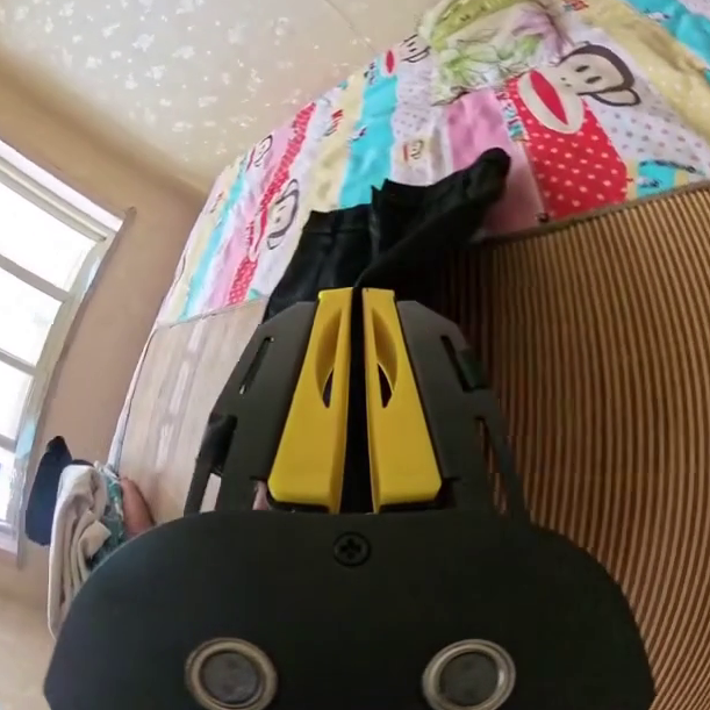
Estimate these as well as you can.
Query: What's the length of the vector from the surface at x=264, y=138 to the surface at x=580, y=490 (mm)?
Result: 1241
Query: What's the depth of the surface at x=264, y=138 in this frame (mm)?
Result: 947
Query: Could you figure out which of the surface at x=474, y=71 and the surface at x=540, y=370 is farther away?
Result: surface at x=474, y=71
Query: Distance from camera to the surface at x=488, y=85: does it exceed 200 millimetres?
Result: yes
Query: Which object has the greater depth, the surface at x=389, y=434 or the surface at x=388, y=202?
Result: surface at x=388, y=202
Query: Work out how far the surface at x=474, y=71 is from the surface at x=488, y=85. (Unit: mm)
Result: 46
